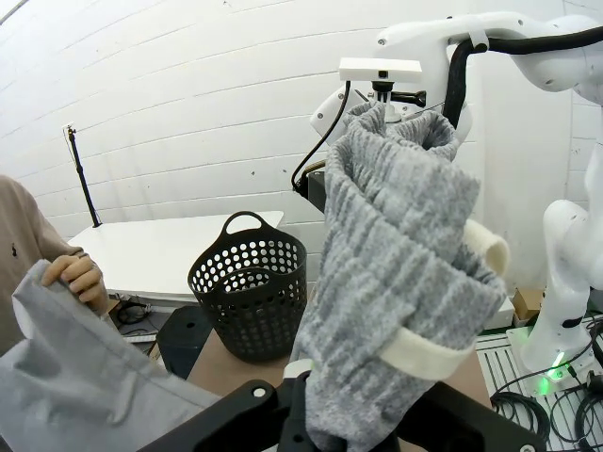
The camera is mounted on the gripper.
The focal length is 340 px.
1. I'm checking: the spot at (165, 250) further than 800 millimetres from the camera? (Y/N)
Y
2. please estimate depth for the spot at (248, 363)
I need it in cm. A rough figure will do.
66 centimetres or so.
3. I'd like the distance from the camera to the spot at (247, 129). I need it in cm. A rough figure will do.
Close to 173 centimetres.
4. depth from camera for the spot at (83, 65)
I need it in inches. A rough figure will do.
About 65 inches.
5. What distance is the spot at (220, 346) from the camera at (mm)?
Somewhere near 720 millimetres.
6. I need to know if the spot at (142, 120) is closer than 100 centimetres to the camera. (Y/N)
N
